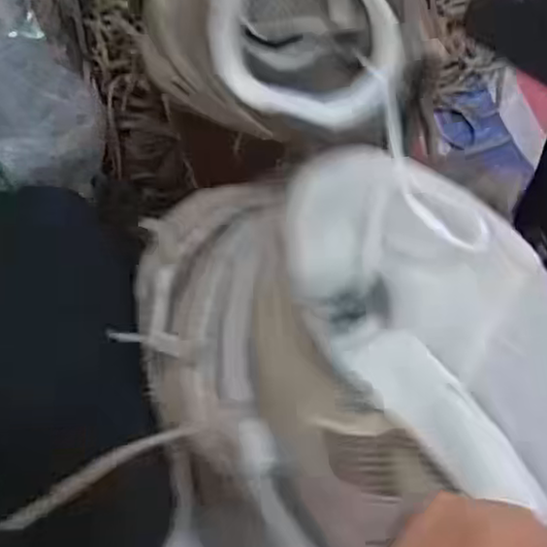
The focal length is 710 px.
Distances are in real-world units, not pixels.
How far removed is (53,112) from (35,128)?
0.114 feet

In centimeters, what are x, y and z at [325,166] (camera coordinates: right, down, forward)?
(2.3, -4.8, 31.1)

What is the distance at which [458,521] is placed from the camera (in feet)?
0.787

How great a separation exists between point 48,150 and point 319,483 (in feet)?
1.522

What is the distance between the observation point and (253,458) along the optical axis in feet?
0.967

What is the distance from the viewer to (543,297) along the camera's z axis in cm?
30.2

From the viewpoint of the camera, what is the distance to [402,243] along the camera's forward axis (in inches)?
14.11

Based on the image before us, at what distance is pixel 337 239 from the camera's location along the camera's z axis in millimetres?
346

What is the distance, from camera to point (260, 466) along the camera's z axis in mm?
293

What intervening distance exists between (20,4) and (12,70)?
11.3 centimetres

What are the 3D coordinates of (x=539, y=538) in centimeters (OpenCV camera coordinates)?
(8.4, 8.2, 23.2)

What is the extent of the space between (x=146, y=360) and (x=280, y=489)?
10.5 cm

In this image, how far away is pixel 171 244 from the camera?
0.369m

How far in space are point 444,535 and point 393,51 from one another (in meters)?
0.221

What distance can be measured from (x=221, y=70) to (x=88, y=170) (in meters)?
0.416

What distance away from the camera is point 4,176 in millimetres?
562

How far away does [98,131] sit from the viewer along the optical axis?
30.15 inches

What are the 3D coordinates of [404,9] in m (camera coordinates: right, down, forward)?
(0.067, -0.134, 0.342)
